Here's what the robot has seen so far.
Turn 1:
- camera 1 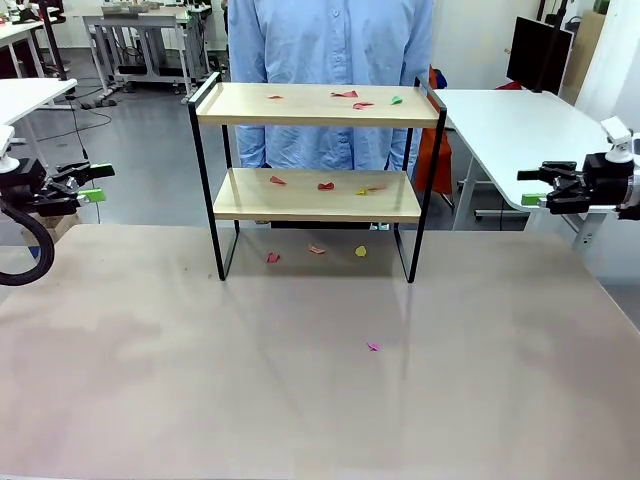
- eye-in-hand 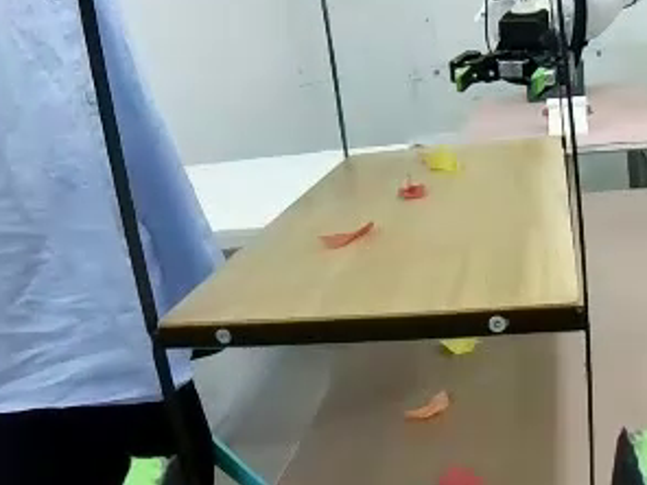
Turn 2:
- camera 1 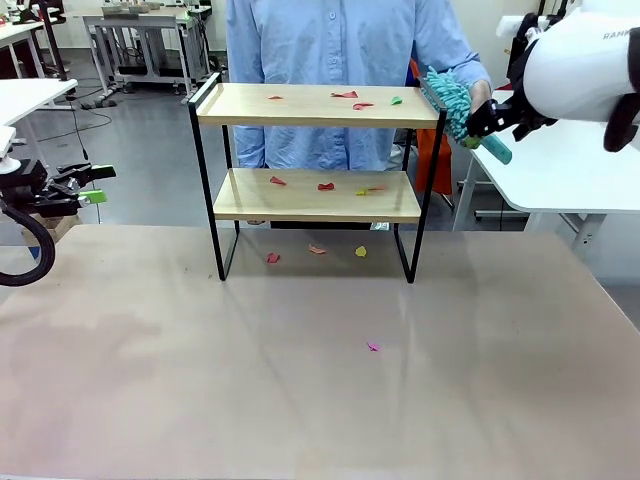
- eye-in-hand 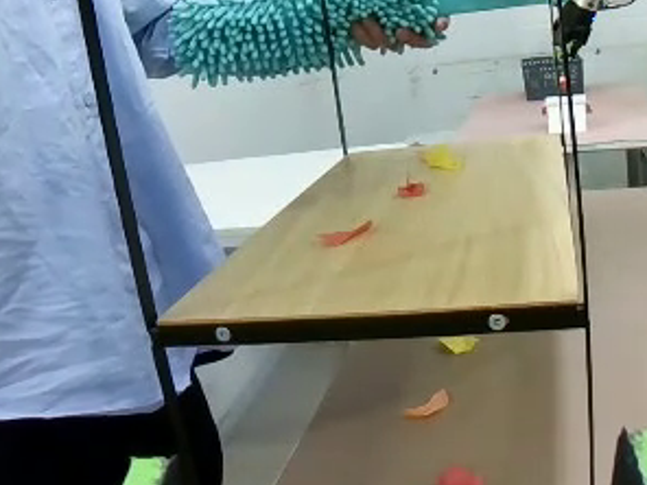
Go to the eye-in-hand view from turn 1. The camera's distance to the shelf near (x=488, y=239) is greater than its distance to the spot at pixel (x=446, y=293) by 0.07 m.
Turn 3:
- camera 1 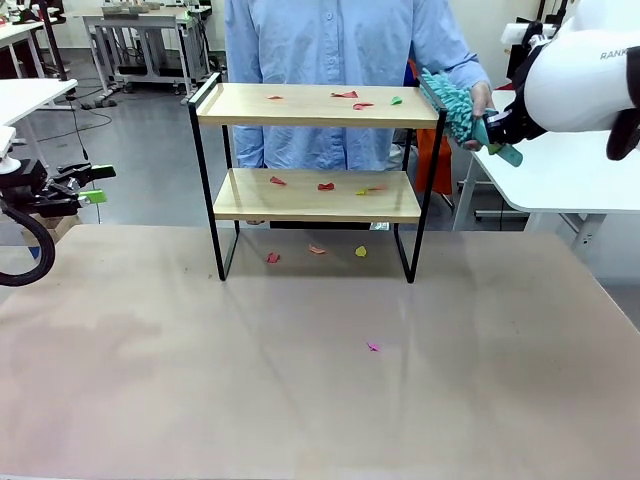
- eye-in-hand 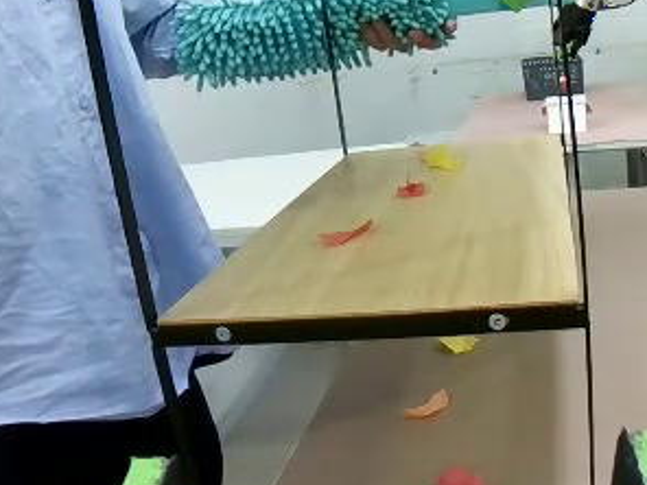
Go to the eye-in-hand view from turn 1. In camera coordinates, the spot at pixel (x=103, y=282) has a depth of 0.57 m.
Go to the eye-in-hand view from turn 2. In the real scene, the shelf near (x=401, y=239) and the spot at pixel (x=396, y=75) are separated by 3.18 m, point to point.
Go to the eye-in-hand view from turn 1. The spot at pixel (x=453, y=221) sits 0.47 m from the camera.
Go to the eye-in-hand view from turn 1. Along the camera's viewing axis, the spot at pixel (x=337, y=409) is 0.60 m out.
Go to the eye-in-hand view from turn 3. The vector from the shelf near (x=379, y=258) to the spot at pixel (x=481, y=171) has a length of 0.19 m.
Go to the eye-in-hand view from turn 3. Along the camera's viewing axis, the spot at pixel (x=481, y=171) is 0.57 m out.
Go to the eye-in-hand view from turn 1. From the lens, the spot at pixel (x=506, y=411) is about 0.56 m away.
